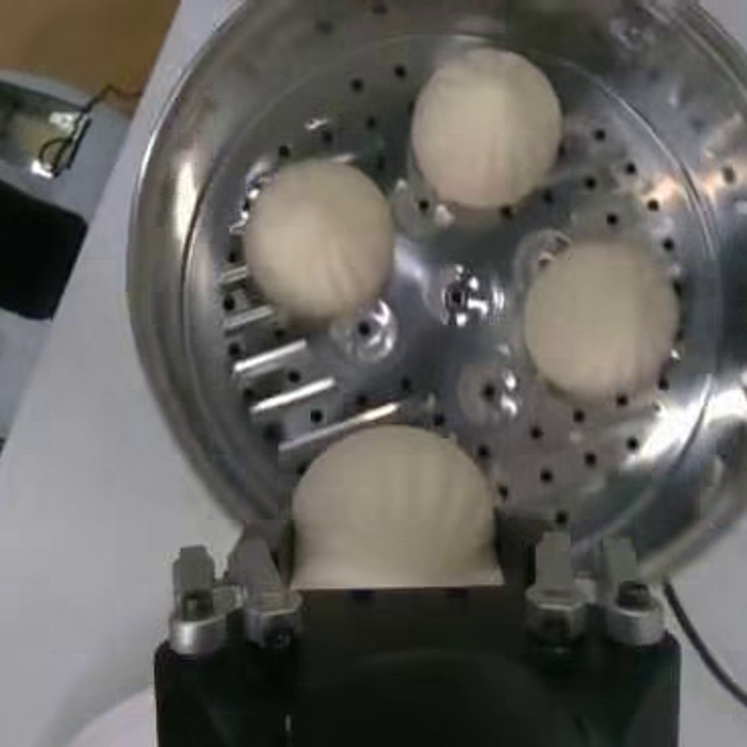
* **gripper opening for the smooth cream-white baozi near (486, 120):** 7.4 centimetres
